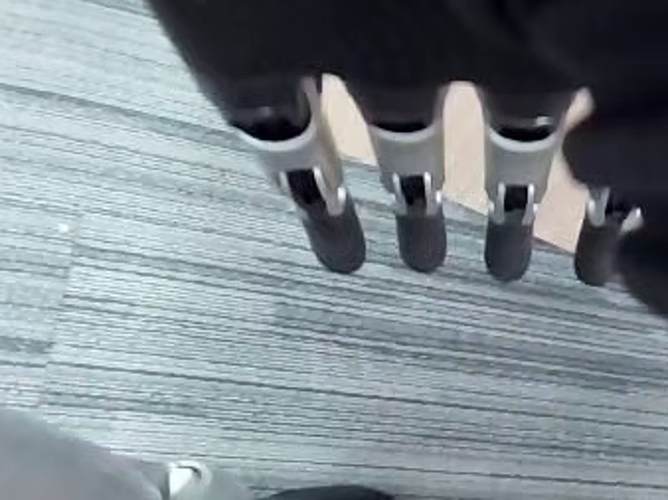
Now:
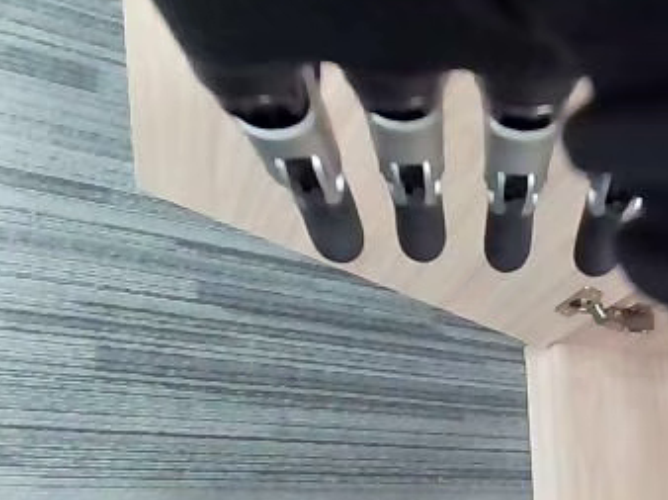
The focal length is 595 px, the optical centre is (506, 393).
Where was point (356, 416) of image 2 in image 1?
[518, 383]
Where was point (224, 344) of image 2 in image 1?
[391, 304]
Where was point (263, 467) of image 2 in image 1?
[427, 431]
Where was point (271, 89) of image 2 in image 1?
on the gripper
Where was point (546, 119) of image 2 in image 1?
on the gripper
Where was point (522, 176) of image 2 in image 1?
on the gripper
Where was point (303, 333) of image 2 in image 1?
[466, 294]
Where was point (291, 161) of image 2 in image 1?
on the gripper
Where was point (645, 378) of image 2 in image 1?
out of view
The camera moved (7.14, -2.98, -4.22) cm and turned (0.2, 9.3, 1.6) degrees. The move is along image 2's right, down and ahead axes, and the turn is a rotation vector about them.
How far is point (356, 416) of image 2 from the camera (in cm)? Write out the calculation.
Same point in image 1: (518, 383)
Lens distortion: small
Corrected for the turn = (518, 383) rotated by (-0.2, -9.3, -1.6) degrees = (421, 386)
Parallax in x = 421 − 356 = 65 px
Pixels from centre = 421 − 506 = -85 px
Depth = (focal length × move right − pixels from centre × move ahead) / parallax = (595 × 7.14 − (-85) × (-4.22)) / 65 = (4248.3 − 358.7) / 65 = 3889.6 / 65 = 59.8 cm
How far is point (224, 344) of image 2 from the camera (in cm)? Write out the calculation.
Same point in image 1: (391, 304)
Lens distortion: small
Corrected for the turn = (391, 304) rotated by (-0.2, -9.3, -1.6) degrees = (284, 307)
Parallax in x = 284 − 224 = 60 px
Pixels from centre = 284 − 506 = -222 px
Depth = (focal length × move right − pixels from centre × move ahead) / parallax = (595 × 7.14 − (-222) × (-4.22)) / 60 = (4248.3 − 936.84) / 60 = 3311.46 / 60 = 55.2 cm
